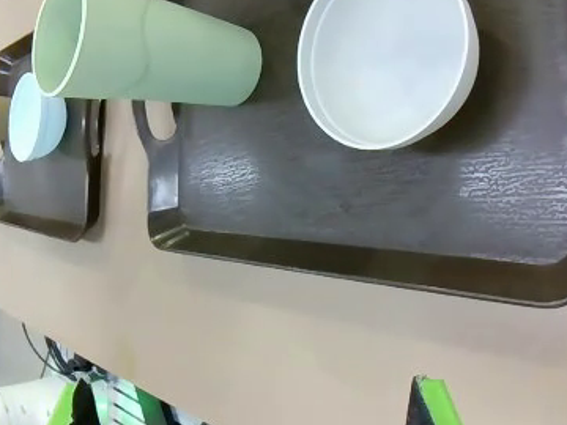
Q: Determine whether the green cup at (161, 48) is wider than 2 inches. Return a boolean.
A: true
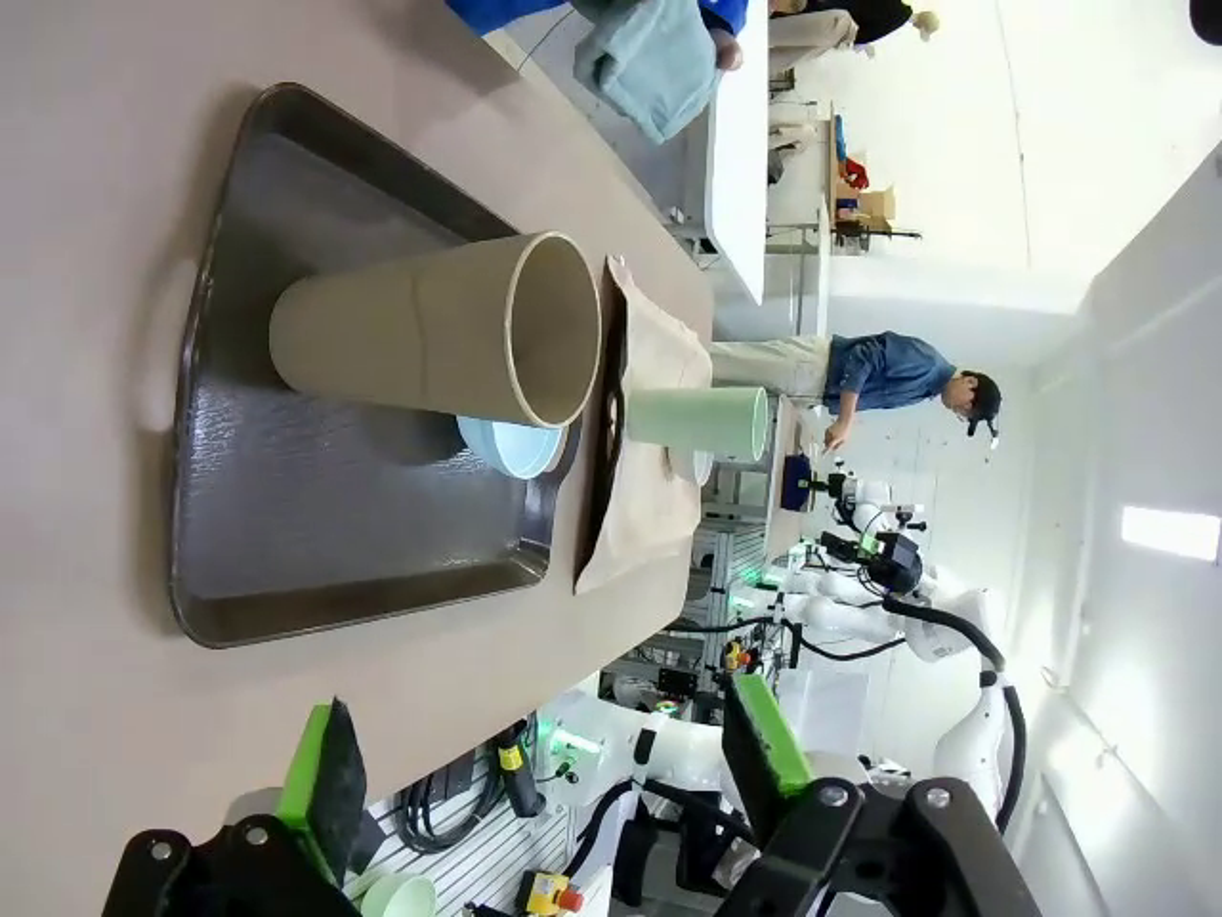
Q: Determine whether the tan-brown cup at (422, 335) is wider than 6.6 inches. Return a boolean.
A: false
